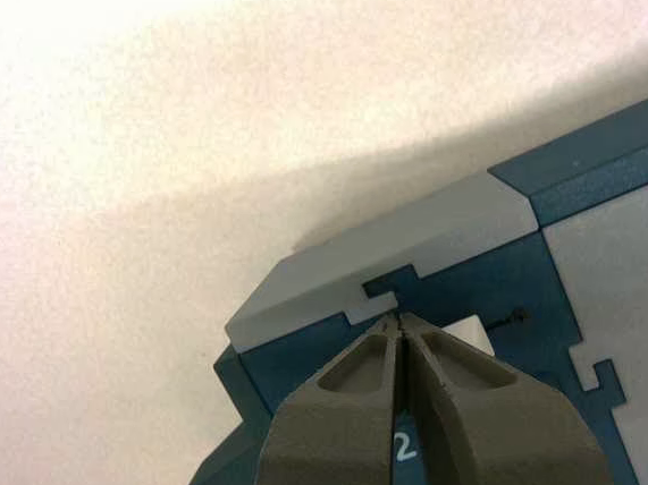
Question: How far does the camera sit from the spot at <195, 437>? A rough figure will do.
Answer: 11 inches.

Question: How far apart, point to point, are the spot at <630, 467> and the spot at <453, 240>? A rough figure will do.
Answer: 4 inches.

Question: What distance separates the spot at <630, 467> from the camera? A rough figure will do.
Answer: 6 inches.

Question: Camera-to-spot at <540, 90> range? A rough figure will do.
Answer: 8 inches.

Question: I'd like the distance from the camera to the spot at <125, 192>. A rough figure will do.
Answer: 10 inches.

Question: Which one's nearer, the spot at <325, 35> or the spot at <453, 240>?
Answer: The spot at <453, 240>.

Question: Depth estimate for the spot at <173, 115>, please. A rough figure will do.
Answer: 9 inches.

